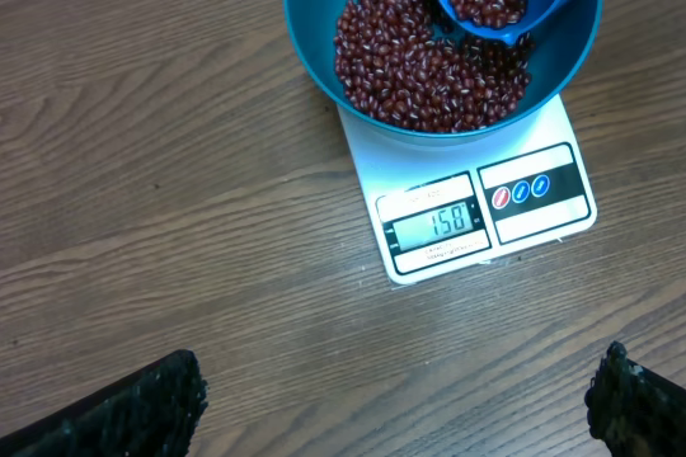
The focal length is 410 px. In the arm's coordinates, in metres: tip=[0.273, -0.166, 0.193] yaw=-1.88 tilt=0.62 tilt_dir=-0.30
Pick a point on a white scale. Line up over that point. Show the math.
White scale: pixel (473, 201)
Going straight down, the gripper lands at: (403, 322)
Gap right in the image ~ 0.047 m
Gap up in the image ~ 0.083 m
Image right, in the arm's axes = (cos(yaw), sin(yaw)) = (cos(-1.88), sin(-1.88)) = (-0.304, -0.953)
Image up, in the arm's axes = (-sin(yaw), cos(yaw)) = (0.953, -0.304)
Move = gap right * image right + gap up * image up = 0.047 * (-0.304, -0.953) + 0.083 * (0.953, -0.304) = (0.065, -0.070) m
Target = tip + move = (0.273, -0.166) + (0.065, -0.070) = (0.338, -0.236) m
Length of the move = sqrt(0.065**2 + (-0.070)**2) = 0.096 m
Lined up before moving (within 0.02 m)? 0.096 >= 0.02, so no
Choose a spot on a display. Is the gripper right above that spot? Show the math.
Display: pixel (442, 222)
Going straight down, the gripper lands at: (403, 322)
Gap right in the image ~ 0.026 m
Gap up in the image ~ 0.068 m
Image right, in the arm's axes = (cos(yaw), sin(yaw)) = (cos(-1.88), sin(-1.88)) = (-0.304, -0.953)
Image up, in the arm's axes = (-sin(yaw), cos(yaw)) = (0.953, -0.304)
Move = gap right * image right + gap up * image up = 0.026 * (-0.304, -0.953) + 0.068 * (0.953, -0.304) = (0.057, -0.045) m
Target = tip + move = (0.273, -0.166) + (0.057, -0.045) = (0.330, -0.211) m
Length of the move = sqrt(0.057**2 + (-0.045)**2) = 0.073 m
Lined up (within 0.02 m)? 0.073 >= 0.02, so no
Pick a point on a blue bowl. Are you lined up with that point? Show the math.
Blue bowl: pixel (563, 33)
Going straight down, the gripper lands at: (403, 322)
Gap right in the image ~ 0.090 m
Gap up in the image ~ 0.167 m
Image right, in the arm's axes = (cos(yaw), sin(yaw)) = (cos(-1.88), sin(-1.88)) = (-0.304, -0.953)
Image up, in the arm's axes = (-sin(yaw), cos(yaw)) = (0.953, -0.304)
Move = gap right * image right + gap up * image up = 0.090 * (-0.304, -0.953) + 0.167 * (0.953, -0.304) = (0.132, -0.137) m
Target = tip + move = (0.273, -0.166) + (0.132, -0.137) = (0.405, -0.303) m
Length of the move = sqrt(0.132**2 + (-0.137)**2) = 0.190 m
Lined up (within 0.02 m)? 0.190 >= 0.02, so no
